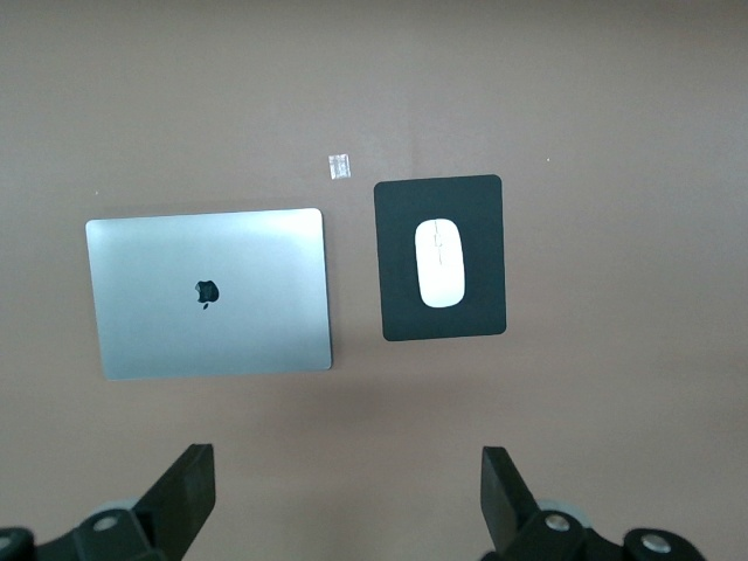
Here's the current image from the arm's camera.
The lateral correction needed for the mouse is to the right.
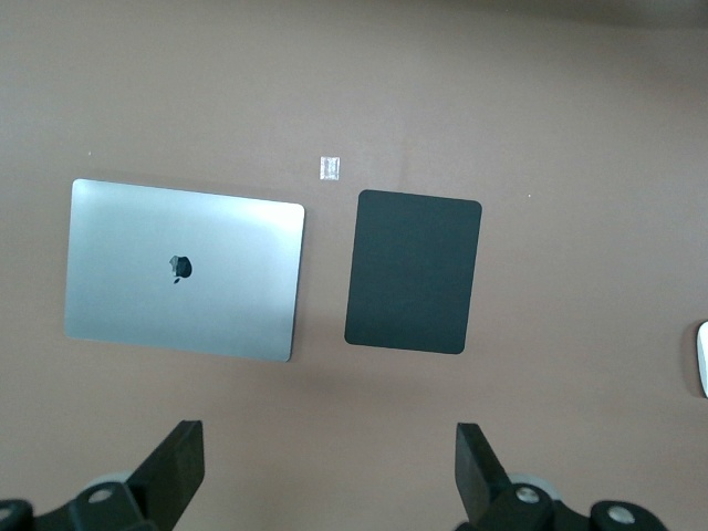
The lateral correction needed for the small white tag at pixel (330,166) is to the left.
